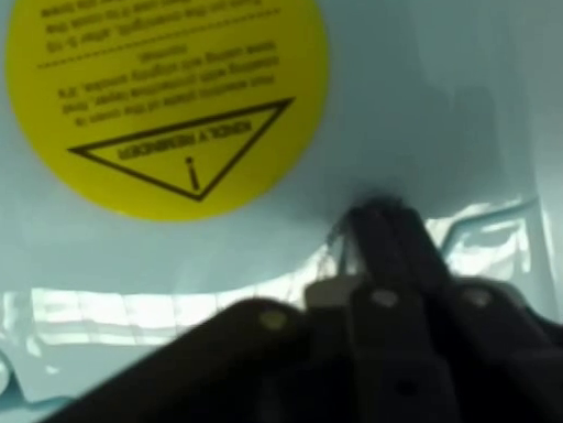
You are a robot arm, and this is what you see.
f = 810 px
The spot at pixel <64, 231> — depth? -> About 171 mm from the camera.
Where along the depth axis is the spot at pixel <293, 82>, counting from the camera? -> Looks like 162 mm.
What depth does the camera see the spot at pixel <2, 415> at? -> 188 mm or so.
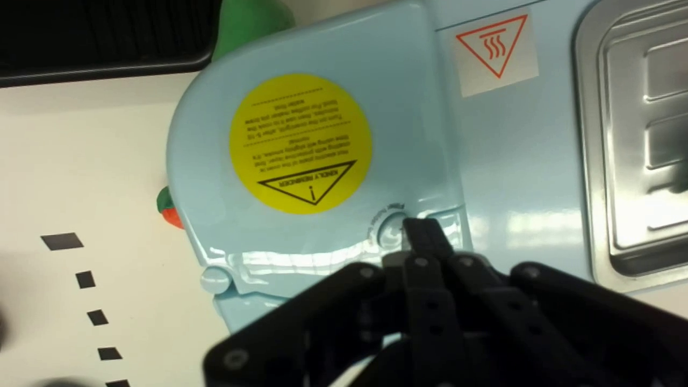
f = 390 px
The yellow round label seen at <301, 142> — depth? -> About 179 mm from the camera.
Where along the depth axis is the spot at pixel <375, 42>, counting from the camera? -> Looks like 167 mm.
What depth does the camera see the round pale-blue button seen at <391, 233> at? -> 194 mm or so.
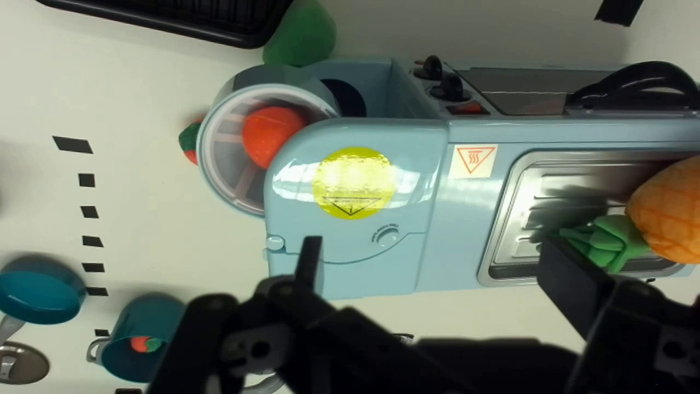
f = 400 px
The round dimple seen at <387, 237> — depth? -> About 342 mm from the camera.
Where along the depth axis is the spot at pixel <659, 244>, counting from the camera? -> Looks like 329 mm.
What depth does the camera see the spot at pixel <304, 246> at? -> 144 mm or so.
